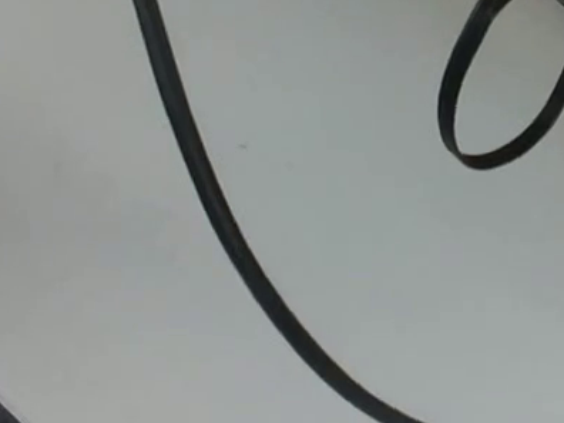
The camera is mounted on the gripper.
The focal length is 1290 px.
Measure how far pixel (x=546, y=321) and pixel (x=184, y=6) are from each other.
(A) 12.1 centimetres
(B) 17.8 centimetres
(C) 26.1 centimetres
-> (C) 26.1 centimetres
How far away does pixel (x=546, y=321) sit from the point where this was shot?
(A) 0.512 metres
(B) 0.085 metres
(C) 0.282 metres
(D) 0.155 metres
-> (A) 0.512 metres
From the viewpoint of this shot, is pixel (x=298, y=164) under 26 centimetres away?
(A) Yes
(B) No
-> (B) No
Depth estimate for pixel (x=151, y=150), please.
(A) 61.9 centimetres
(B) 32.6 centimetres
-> (A) 61.9 centimetres
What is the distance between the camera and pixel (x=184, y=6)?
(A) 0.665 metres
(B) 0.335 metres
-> (A) 0.665 metres
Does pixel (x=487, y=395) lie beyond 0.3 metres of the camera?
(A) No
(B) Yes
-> (B) Yes
